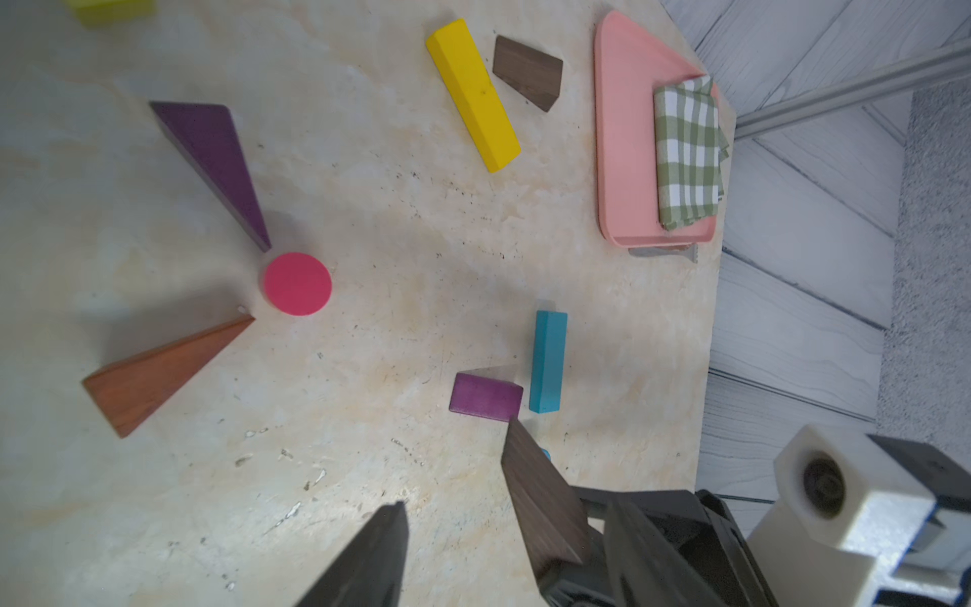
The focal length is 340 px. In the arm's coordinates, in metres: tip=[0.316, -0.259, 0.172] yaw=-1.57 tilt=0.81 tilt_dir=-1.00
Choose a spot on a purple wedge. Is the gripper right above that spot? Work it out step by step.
Purple wedge: at (215, 163)
Where the gripper would land: (332, 394)
Offset right in the image ~ -0.052 m
Offset up in the image ~ 0.112 m
Image right, in the arm's axes = (cos(yaw), sin(yaw)) = (cos(-1.57), sin(-1.57)) = (0.001, -1.000)
Image up, in the arm's axes = (-sin(yaw), cos(yaw)) = (1.000, 0.001)
Move = offset right * image right + offset up * image up = -0.052 * (0.001, -1.000) + 0.112 * (1.000, 0.001) = (0.112, 0.052) m
New position = tip + move = (0.316, -0.259) + (0.112, 0.052) = (0.428, -0.207) m
Length of the move = sqrt(0.112**2 + 0.052**2) = 0.123 m
Lined up (within 0.02 m)? 0.123 >= 0.02, so no
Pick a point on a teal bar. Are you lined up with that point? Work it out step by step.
Teal bar: at (547, 359)
Where the gripper would land: (332, 394)
Offset right in the image ~ 0.184 m
Offset up in the image ~ 0.001 m
Image right, in the arm's axes = (cos(yaw), sin(yaw)) = (cos(-1.57), sin(-1.57)) = (0.001, -1.000)
Image up, in the arm's axes = (-sin(yaw), cos(yaw)) = (1.000, 0.001)
Move = offset right * image right + offset up * image up = 0.184 * (0.001, -1.000) + 0.001 * (1.000, 0.001) = (0.001, -0.184) m
New position = tip + move = (0.316, -0.259) + (0.001, -0.184) = (0.317, -0.443) m
Length of the move = sqrt(0.001**2 + (-0.184)**2) = 0.184 m
Lined up (within 0.02 m)? 0.184 >= 0.02, so no
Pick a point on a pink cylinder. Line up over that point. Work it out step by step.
Pink cylinder: at (297, 284)
Where the gripper would land: (332, 394)
Offset right in the image ~ -0.022 m
Offset up in the image ~ 0.063 m
Image right, in the arm's axes = (cos(yaw), sin(yaw)) = (cos(-1.57), sin(-1.57)) = (0.001, -1.000)
Image up, in the arm's axes = (-sin(yaw), cos(yaw)) = (1.000, 0.001)
Move = offset right * image right + offset up * image up = -0.022 * (0.001, -1.000) + 0.063 * (1.000, 0.001) = (0.063, 0.022) m
New position = tip + move = (0.316, -0.259) + (0.063, 0.022) = (0.379, -0.237) m
Length of the move = sqrt(0.063**2 + 0.022**2) = 0.067 m
Lined up before moving (within 0.02 m)? 0.067 >= 0.02, so no
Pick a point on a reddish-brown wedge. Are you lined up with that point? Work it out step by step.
Reddish-brown wedge: at (157, 373)
Where the gripper would land: (332, 394)
Offset right in the image ~ -0.075 m
Offset up in the image ~ 0.028 m
Image right, in the arm's axes = (cos(yaw), sin(yaw)) = (cos(-1.57), sin(-1.57)) = (0.001, -1.000)
Image up, in the arm's axes = (-sin(yaw), cos(yaw)) = (1.000, 0.001)
Move = offset right * image right + offset up * image up = -0.075 * (0.001, -1.000) + 0.028 * (1.000, 0.001) = (0.028, 0.075) m
New position = tip + move = (0.316, -0.259) + (0.028, 0.075) = (0.344, -0.184) m
Length of the move = sqrt(0.028**2 + 0.075**2) = 0.080 m
Lined up (within 0.02 m)? 0.080 >= 0.02, so no
